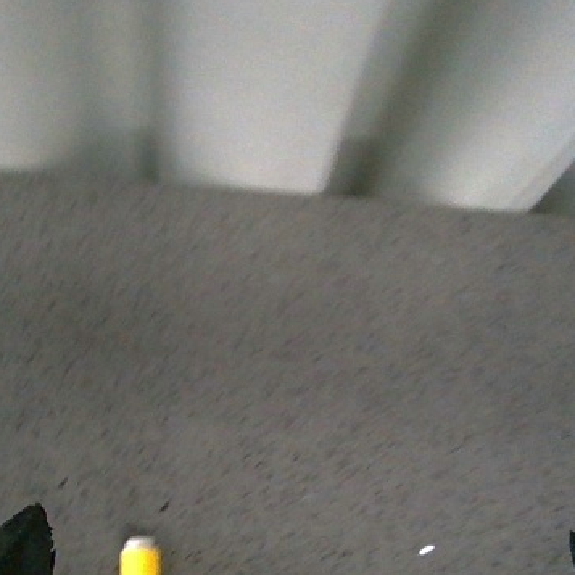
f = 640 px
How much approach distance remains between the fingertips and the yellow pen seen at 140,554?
Roughly 5.4 inches ahead of the tips.
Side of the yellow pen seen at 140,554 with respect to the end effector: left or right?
Left, that's it.
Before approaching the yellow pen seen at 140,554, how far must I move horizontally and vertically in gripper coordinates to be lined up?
Move the gripper 2.3 inches to the left and 5.6 inches down.
